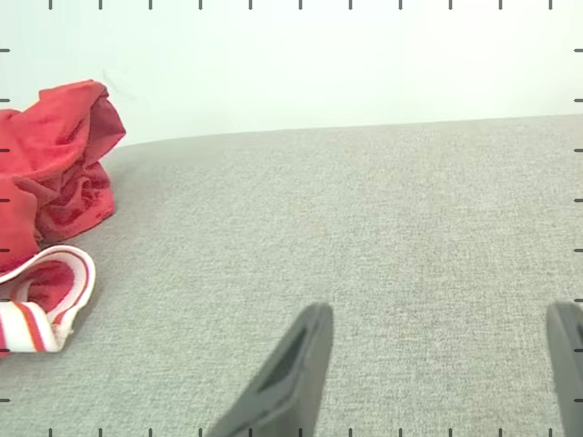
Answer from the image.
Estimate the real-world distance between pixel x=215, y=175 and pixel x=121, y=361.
18.7 cm
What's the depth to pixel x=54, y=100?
40.1 cm
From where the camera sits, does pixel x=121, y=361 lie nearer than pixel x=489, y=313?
no
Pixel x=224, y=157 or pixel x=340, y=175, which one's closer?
pixel x=340, y=175
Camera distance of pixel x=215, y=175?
41.5 cm
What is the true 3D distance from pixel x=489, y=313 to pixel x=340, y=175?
17.4 cm
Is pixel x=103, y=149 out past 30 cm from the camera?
yes
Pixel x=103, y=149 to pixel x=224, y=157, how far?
8.2 cm
